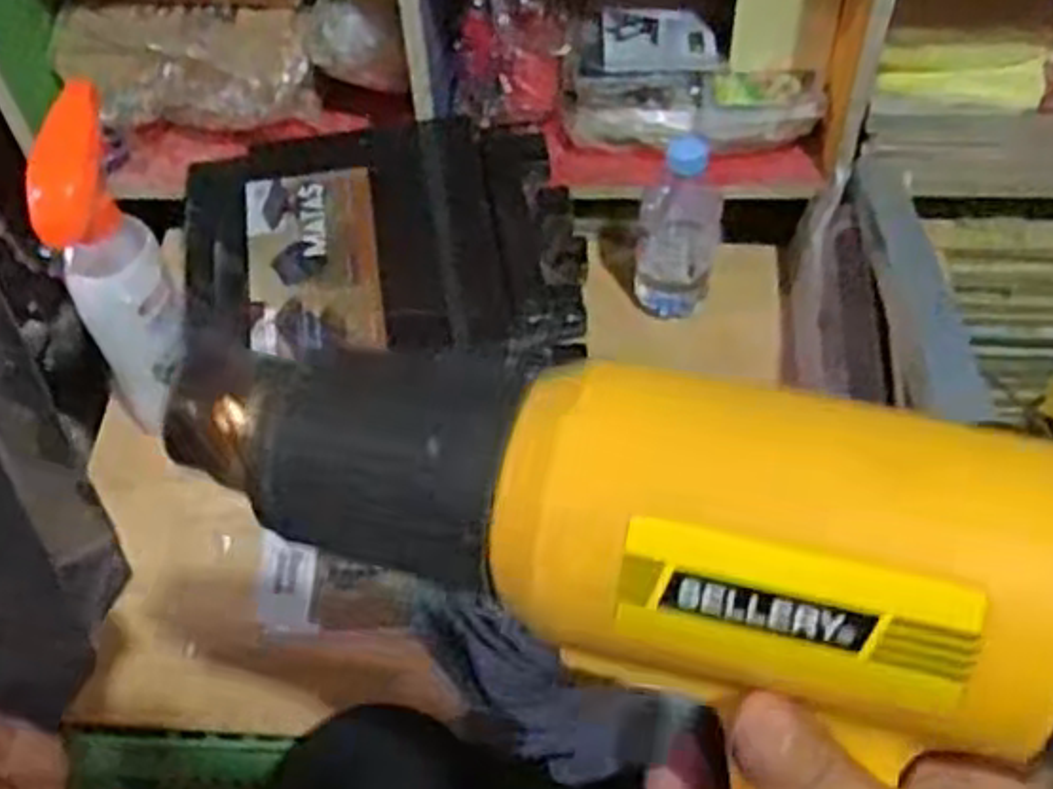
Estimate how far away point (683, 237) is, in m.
0.77
